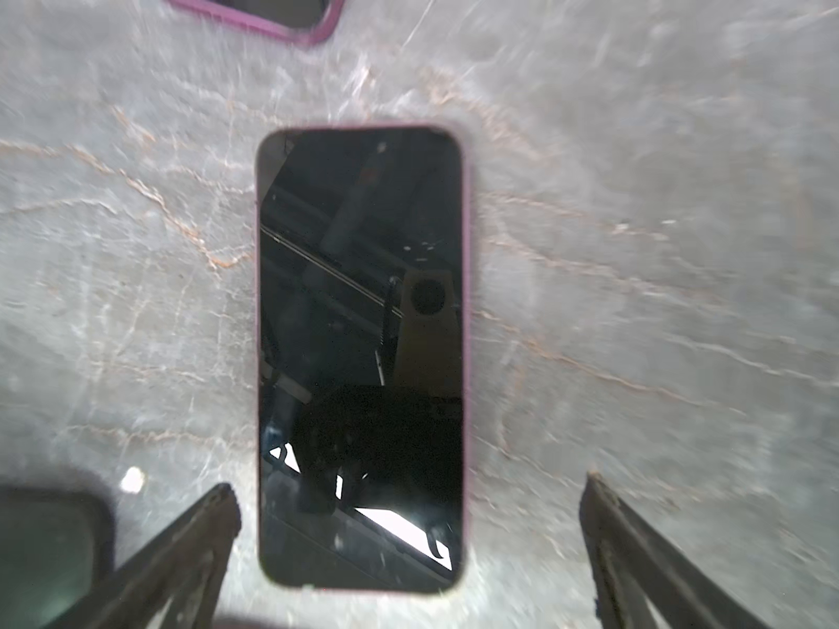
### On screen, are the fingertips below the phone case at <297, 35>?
yes

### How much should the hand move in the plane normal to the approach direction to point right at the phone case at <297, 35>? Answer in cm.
left: 3.6 centimeters, then up: 10.9 centimeters

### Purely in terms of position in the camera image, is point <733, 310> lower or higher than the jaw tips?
higher

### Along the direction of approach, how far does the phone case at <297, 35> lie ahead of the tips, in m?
0.089 meters

